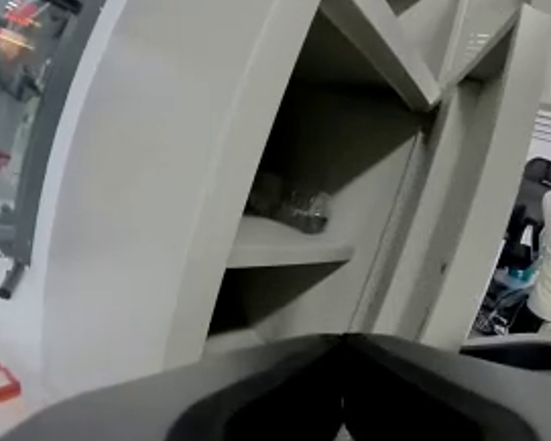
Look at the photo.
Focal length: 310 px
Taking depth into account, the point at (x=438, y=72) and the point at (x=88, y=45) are seven hundred nineteen millimetres apart.
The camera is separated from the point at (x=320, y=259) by three hundred seventy-nine millimetres.
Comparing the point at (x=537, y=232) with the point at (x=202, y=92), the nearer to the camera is the point at (x=202, y=92).
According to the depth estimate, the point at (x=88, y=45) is five hundred ninety-two millimetres from the camera.
